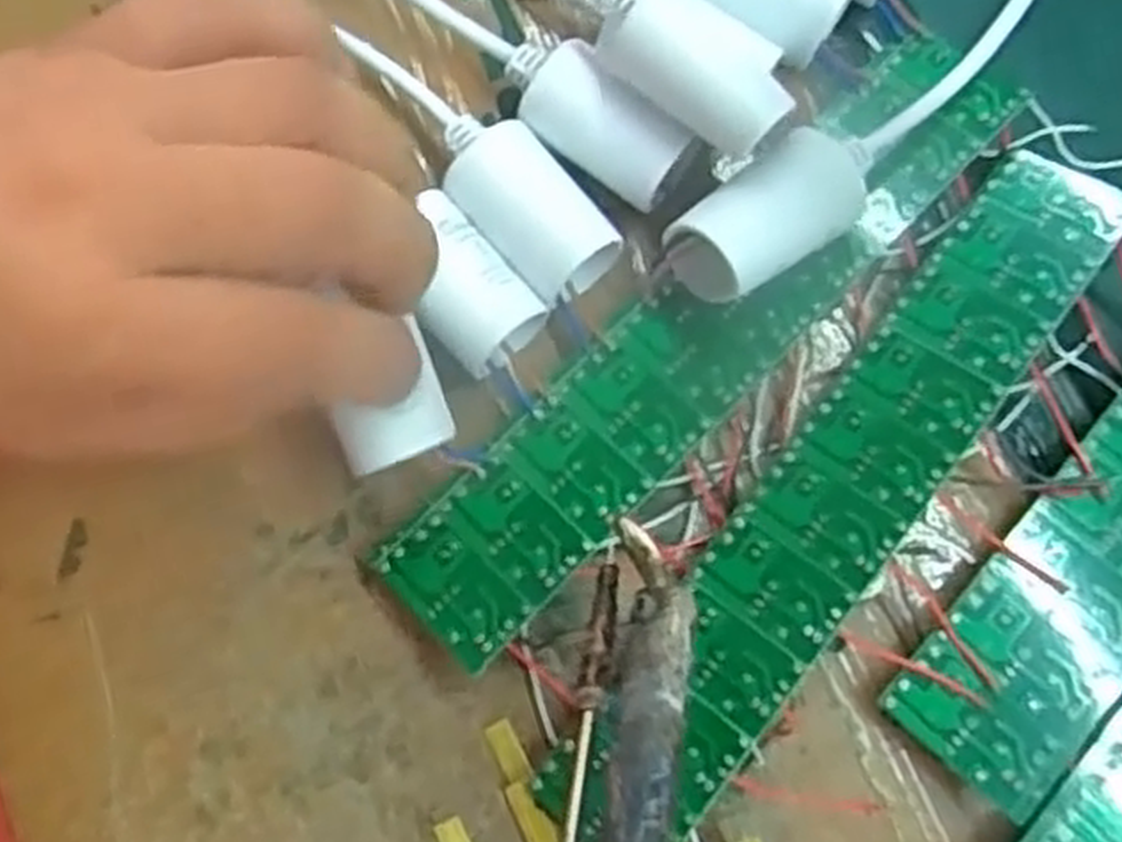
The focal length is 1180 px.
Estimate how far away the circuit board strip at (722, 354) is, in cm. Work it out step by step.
Edges: (946, 59), (412, 619)
Actual span ≈ 19.7 cm
Span in the image = √((946 - 412)² + (619 - 59)²) = 774 px
Distance = focal length · actual span / span in the image = 1180 · 19.7 / 774 = 30.0 cm
